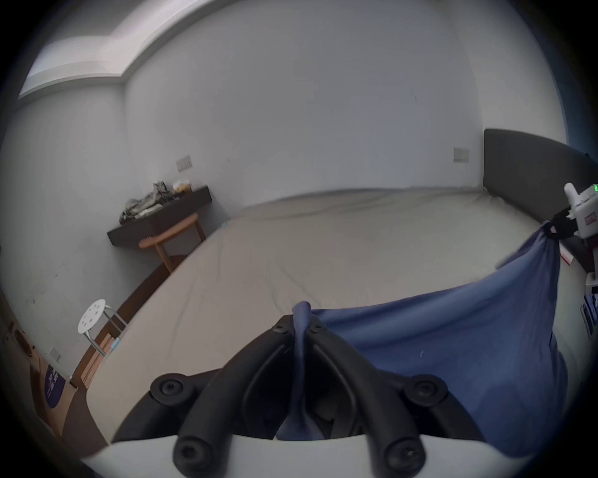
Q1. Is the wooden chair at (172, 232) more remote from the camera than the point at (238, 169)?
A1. no

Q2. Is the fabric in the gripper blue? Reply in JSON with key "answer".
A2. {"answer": "yes"}

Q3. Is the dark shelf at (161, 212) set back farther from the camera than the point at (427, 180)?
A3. no

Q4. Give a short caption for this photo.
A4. Robot grippers holding up fabric over a bed

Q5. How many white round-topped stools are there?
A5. One

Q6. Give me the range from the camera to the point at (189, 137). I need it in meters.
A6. 1.082 meters

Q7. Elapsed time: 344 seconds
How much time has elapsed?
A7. 344 seconds

